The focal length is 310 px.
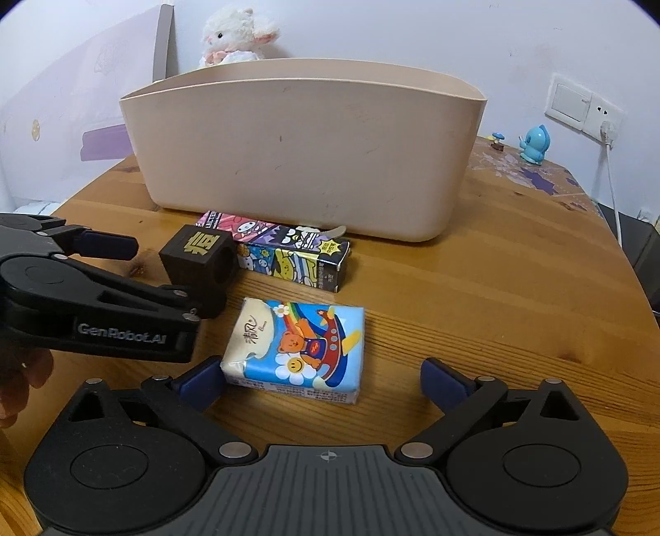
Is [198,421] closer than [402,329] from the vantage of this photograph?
Yes

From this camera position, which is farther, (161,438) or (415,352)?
(415,352)

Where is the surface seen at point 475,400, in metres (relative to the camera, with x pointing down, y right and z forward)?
(0.032, 0.041, 0.076)

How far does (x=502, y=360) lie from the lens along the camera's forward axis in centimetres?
16.3

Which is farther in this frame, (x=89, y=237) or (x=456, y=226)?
(x=456, y=226)

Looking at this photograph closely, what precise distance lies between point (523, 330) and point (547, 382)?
0.384ft

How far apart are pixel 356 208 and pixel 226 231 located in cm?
9.0

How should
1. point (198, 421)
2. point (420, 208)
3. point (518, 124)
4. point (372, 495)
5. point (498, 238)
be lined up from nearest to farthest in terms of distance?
point (372, 495) < point (198, 421) < point (420, 208) < point (498, 238) < point (518, 124)

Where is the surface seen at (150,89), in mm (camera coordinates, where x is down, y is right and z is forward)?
(-198, -178, 220)

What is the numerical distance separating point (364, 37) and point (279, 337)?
560 mm

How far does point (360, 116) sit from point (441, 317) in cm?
13.2

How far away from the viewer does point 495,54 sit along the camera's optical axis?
14.27 inches

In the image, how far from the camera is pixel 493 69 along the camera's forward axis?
38.6 centimetres

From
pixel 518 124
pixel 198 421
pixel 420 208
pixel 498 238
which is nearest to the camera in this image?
pixel 198 421

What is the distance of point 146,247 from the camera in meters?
0.23

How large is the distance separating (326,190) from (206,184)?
0.320 ft

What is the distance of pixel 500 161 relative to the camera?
0.40m

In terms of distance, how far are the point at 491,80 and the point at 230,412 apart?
612 mm

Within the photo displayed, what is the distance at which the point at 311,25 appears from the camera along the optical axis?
0.42 metres

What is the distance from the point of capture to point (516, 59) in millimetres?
352

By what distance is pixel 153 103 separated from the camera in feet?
0.55

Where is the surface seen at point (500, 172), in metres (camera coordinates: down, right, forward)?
(-0.165, 0.241, 0.364)

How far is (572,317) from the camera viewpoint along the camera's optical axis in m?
0.19
